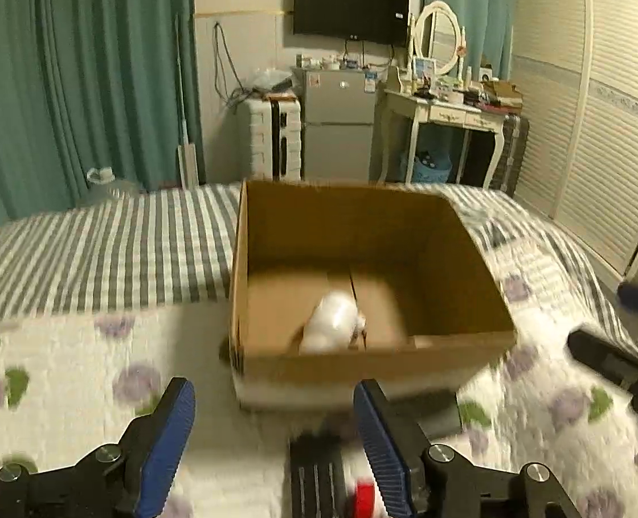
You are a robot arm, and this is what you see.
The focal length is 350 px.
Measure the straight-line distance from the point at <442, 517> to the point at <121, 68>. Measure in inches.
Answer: 90.3 inches
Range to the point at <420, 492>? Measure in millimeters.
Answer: 64 millimeters
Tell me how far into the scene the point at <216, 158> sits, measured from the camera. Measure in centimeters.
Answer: 209.3 centimeters
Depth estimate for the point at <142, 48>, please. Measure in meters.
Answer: 1.603 meters
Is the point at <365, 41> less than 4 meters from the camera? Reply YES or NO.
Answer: YES
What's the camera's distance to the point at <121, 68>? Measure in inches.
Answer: 63.6 inches
